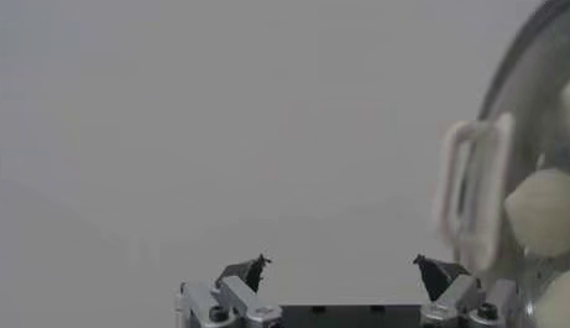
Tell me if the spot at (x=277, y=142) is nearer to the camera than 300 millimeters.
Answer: No
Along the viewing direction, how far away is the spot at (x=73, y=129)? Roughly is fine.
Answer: Roughly 595 millimeters
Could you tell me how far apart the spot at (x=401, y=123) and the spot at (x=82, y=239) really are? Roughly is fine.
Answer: Roughly 474 millimeters
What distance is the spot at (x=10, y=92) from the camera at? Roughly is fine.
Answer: Roughly 597 millimeters
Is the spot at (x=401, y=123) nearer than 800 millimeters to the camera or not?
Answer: Yes
